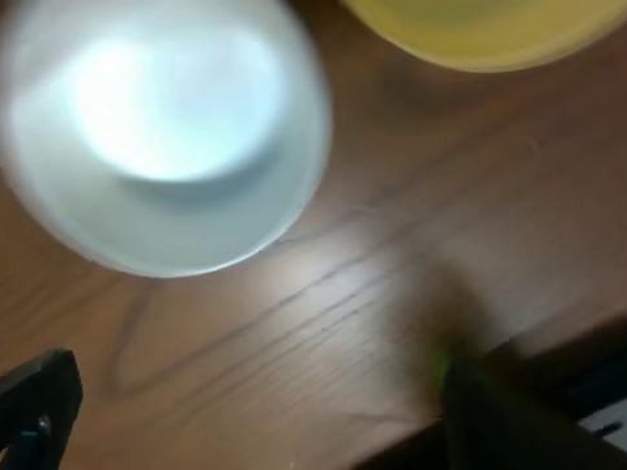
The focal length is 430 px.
How far away from the fingertips is the white bowl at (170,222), in inches? A rough figure will do.
5
How far away from the fingertips is the yellow cup, in inches? A rough figure will do.
7
